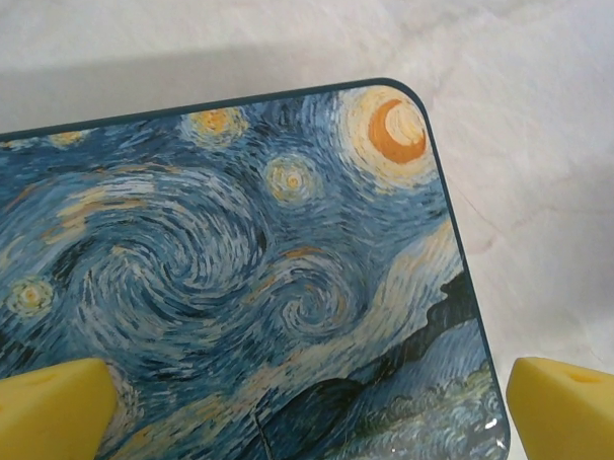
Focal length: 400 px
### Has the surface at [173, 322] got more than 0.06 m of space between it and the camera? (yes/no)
yes

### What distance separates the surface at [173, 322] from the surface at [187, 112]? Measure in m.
0.055

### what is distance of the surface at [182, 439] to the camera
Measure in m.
0.097

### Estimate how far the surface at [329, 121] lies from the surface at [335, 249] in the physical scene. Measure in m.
0.037

